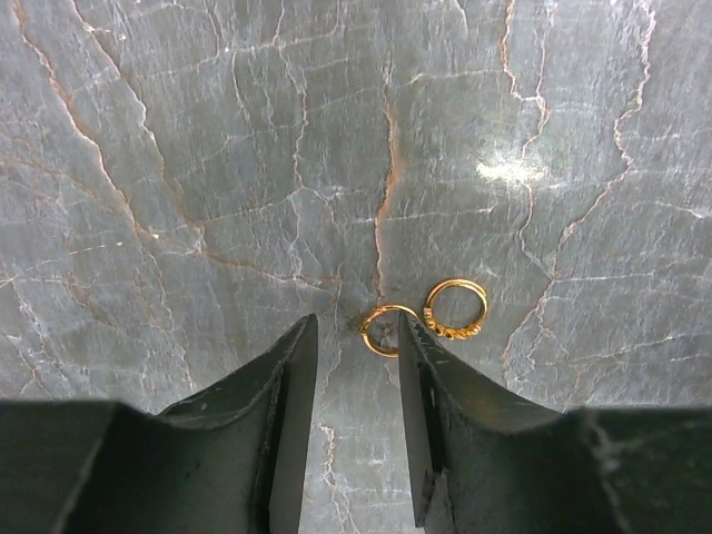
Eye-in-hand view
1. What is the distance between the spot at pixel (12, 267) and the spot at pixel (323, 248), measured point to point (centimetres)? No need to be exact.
12 centimetres
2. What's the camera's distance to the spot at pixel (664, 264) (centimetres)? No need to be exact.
14 centimetres
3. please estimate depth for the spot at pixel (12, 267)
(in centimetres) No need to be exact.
16 centimetres
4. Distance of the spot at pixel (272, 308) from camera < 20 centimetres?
yes
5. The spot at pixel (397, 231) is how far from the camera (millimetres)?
140 millimetres
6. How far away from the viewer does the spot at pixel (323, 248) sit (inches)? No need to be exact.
6 inches
